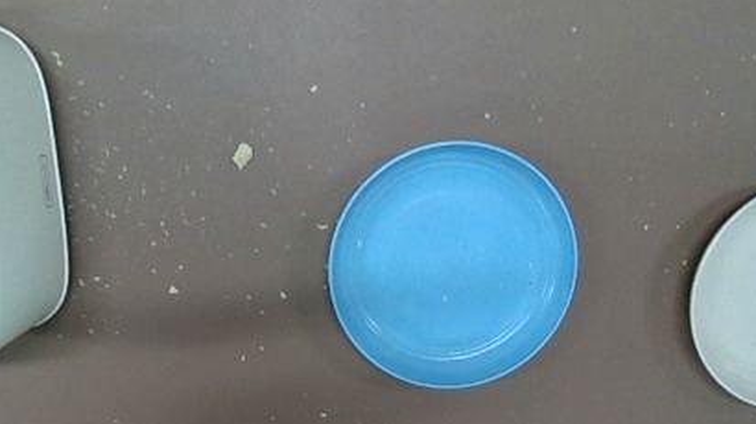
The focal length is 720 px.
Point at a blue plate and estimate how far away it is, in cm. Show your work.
Position in the image: (456, 238)
Edge pixels: (329, 265), (576, 265)
Size in the image = 576 - 329 = 247 px
True size ≈ 19.9 cm
Distance = focal length × true size / size in the image = 720 × 19.9 / 247 = 58.0 cm
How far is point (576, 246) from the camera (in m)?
0.57
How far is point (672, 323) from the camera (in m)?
0.61
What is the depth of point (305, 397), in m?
0.61
